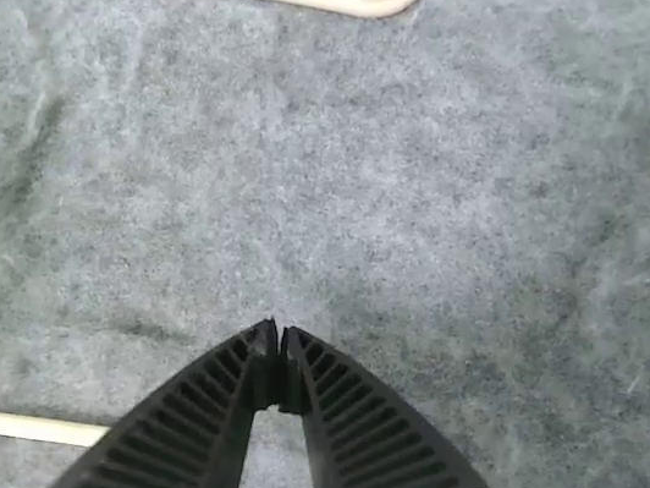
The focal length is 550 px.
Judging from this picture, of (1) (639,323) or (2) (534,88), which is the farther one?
(2) (534,88)

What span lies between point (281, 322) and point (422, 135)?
0.226ft

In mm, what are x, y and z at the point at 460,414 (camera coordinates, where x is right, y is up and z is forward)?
(35, -44, 143)

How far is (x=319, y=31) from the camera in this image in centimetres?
17.6

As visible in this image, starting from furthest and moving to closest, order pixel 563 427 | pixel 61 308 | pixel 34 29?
pixel 34 29 > pixel 61 308 > pixel 563 427

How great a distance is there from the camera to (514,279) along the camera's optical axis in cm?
15.1

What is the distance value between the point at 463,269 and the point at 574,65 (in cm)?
7.0

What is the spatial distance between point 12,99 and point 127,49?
0.133 feet

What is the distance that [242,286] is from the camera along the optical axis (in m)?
0.158

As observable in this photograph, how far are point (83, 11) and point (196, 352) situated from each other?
4.79 inches

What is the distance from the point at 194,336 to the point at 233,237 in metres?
0.030

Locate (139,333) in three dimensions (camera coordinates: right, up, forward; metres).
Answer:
(-0.053, -0.025, 0.156)

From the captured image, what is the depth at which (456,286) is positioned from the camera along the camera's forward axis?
0.152m

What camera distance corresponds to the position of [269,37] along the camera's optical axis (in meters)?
0.177

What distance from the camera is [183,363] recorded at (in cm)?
15.3

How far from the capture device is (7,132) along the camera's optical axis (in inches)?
6.95

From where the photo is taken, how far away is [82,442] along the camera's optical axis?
150 mm

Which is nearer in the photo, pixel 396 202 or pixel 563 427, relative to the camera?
pixel 563 427

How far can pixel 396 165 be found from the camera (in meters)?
0.163

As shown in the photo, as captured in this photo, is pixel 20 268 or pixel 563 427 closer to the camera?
pixel 563 427

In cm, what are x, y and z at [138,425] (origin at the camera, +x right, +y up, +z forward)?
(-3.0, -2.9, 8.9)

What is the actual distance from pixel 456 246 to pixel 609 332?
44mm

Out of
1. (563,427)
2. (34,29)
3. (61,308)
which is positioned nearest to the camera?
(563,427)
